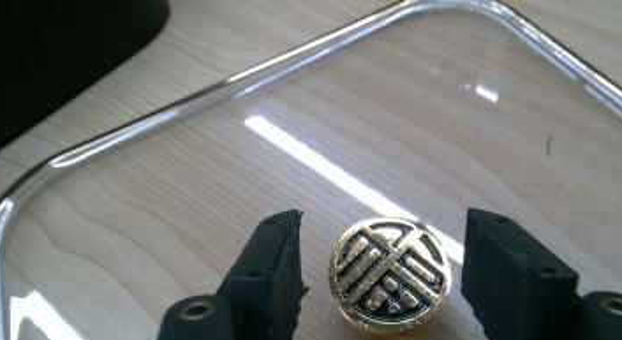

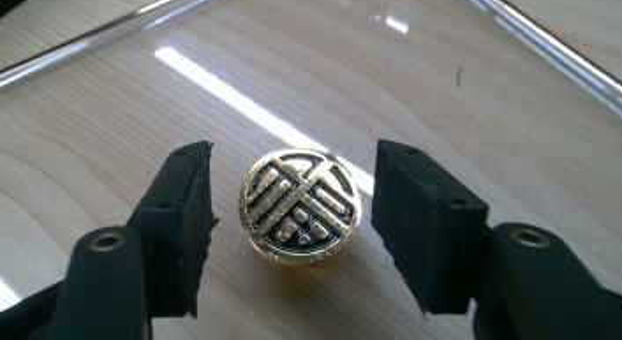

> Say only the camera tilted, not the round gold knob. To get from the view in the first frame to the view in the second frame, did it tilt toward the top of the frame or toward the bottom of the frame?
Toward the bottom of the frame
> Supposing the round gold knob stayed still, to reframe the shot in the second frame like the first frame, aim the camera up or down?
Up
